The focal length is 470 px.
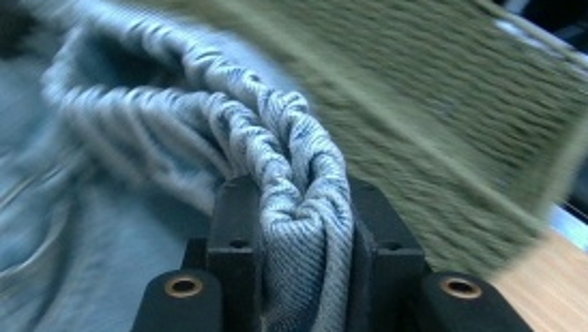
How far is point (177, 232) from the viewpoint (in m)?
0.153

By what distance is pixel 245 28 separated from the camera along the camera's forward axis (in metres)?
0.256

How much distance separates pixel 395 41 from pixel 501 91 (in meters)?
0.108

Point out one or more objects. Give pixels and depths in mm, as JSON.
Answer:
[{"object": "denim", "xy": [305, 204], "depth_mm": 90}, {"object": "basket", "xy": [393, 76], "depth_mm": 492}]

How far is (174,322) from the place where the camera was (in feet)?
0.199

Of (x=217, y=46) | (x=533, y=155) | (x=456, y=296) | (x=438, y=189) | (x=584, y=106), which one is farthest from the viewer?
(x=533, y=155)

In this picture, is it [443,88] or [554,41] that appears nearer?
[554,41]

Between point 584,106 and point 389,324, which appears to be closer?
point 389,324

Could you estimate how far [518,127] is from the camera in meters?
0.442

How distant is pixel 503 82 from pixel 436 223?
0.835ft

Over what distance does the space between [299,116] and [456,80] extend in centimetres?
38.5

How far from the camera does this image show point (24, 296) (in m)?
0.156

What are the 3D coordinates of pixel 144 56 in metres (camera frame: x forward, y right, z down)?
(0.147, -0.048, -0.035)

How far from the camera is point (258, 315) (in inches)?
3.16

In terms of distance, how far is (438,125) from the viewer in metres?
0.480

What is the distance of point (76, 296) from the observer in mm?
155

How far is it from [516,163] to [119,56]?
404 millimetres

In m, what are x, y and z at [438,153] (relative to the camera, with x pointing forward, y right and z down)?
(0.223, 0.066, -0.006)
